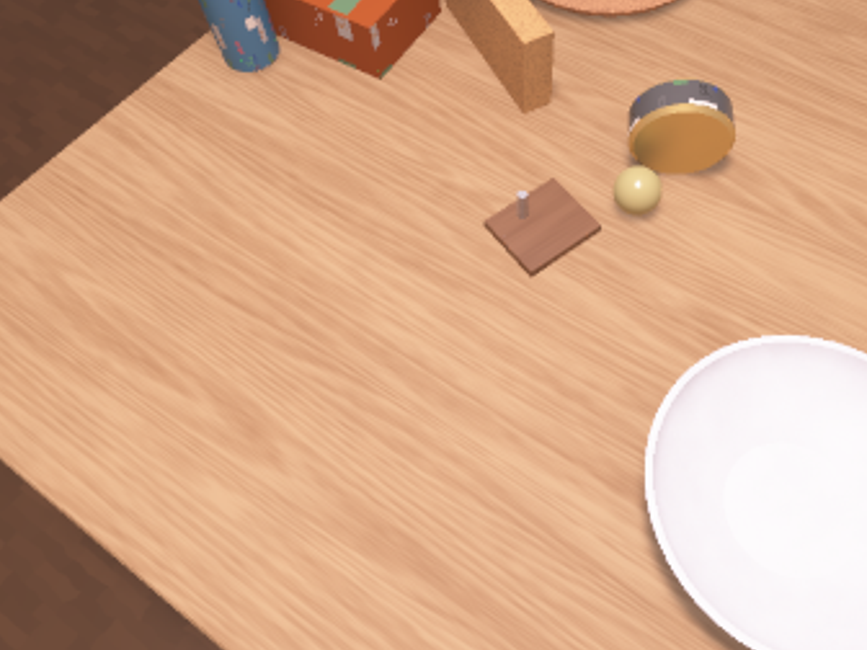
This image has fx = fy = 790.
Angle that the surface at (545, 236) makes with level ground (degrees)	0
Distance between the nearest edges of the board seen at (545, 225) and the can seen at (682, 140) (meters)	0.060
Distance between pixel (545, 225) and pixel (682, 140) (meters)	0.129
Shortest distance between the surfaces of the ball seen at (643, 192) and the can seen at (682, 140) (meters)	0.011
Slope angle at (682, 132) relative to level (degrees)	90
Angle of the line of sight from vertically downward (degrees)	28
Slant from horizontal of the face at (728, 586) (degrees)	38
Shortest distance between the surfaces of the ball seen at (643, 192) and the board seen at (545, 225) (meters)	0.021
